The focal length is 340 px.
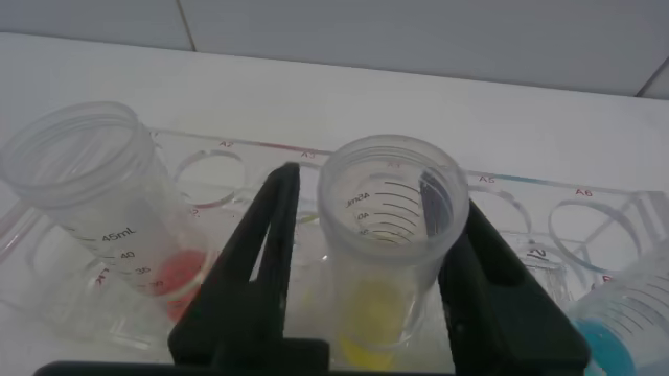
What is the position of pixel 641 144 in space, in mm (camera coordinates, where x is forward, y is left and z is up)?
(247, -228, 35)

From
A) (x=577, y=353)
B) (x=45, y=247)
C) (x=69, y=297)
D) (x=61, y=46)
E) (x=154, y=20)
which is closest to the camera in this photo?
(x=577, y=353)

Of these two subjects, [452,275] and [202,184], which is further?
[202,184]

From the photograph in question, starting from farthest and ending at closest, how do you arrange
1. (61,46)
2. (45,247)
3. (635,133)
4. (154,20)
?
(61,46) → (154,20) → (635,133) → (45,247)

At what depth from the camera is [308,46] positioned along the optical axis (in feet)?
0.995

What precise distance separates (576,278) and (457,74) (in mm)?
190

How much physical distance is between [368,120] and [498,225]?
0.122m

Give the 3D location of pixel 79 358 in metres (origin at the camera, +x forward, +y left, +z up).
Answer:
(0.168, 0.126, -0.084)

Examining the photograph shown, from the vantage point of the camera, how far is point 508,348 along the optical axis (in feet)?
0.219

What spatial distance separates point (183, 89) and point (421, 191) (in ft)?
0.863

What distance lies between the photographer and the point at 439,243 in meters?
0.091

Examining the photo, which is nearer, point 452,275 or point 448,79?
point 452,275

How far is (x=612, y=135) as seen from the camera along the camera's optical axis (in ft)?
0.833

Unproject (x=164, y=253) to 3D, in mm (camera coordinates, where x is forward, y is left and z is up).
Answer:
(97, 48, -18)

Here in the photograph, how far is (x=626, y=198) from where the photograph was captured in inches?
8.52

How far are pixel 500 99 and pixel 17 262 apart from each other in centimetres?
36.0

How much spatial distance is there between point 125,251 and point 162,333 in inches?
3.82

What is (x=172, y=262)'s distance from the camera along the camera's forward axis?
3.98 inches

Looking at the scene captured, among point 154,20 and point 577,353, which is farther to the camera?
point 154,20

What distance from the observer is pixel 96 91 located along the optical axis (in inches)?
12.04

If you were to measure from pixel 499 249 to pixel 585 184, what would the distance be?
183mm

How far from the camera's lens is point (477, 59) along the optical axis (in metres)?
0.282

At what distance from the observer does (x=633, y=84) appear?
0.274 metres
